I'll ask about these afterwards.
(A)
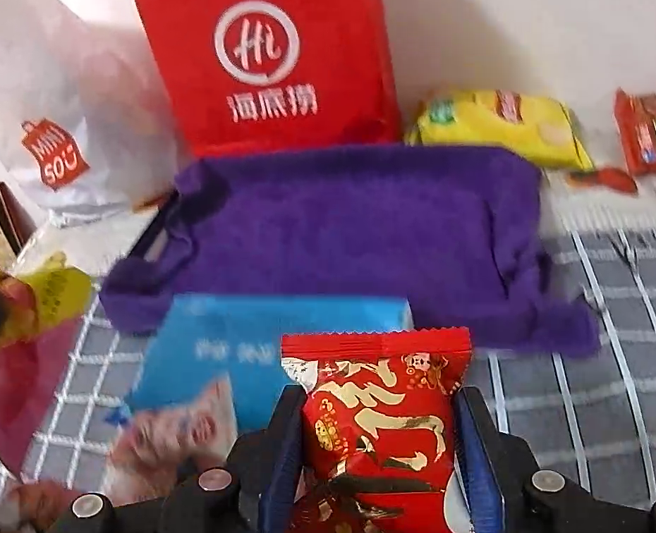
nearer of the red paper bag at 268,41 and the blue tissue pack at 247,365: The blue tissue pack
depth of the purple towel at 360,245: 14.0 in
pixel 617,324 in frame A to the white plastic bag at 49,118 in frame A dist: 22.3 in
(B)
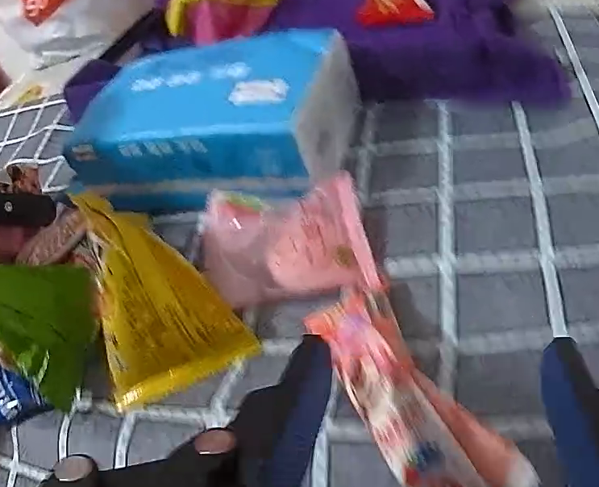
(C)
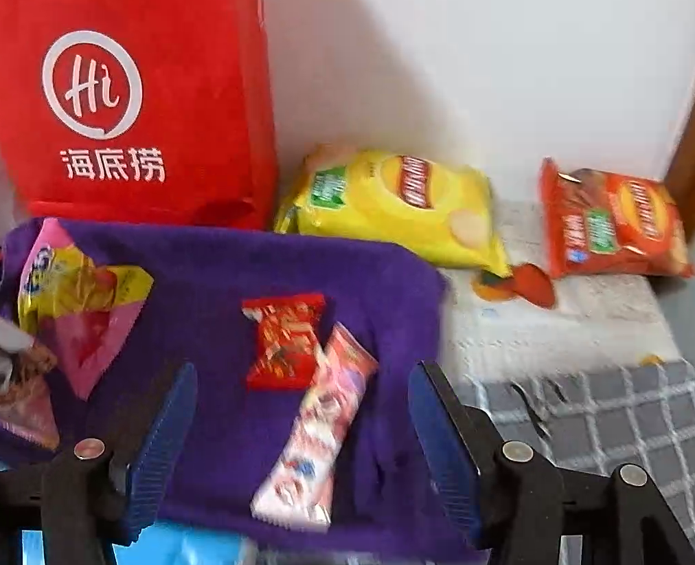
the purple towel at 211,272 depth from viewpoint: 12.2 in
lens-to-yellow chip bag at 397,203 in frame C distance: 13.1 in
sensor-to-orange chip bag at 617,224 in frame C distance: 13.6 in
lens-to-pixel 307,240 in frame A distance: 14.8 in
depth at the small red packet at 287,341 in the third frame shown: 10.2 in
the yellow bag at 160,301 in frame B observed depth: 7.5 in
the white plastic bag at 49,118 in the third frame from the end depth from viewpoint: 15.3 in
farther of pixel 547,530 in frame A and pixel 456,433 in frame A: Pixel 456,433 in frame A
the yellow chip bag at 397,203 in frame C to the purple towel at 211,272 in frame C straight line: 6.1 in
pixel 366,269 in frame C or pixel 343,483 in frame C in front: Pixel 343,483 in frame C
